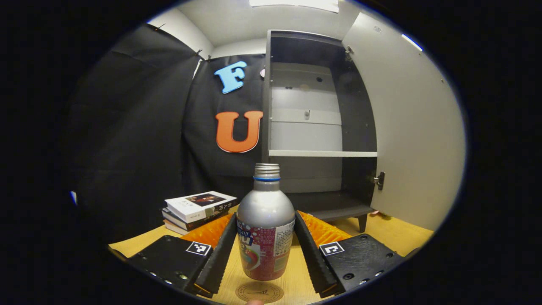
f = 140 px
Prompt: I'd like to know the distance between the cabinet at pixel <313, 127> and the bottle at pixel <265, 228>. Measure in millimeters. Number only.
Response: 550

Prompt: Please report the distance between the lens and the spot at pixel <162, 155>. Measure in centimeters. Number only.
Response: 59.2

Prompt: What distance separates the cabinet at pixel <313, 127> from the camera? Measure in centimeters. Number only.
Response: 56.6

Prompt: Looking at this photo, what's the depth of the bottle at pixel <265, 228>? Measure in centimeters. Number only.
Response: 9.4

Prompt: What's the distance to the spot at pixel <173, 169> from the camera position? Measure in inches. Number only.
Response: 25.6

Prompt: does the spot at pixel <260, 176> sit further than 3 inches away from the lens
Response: yes

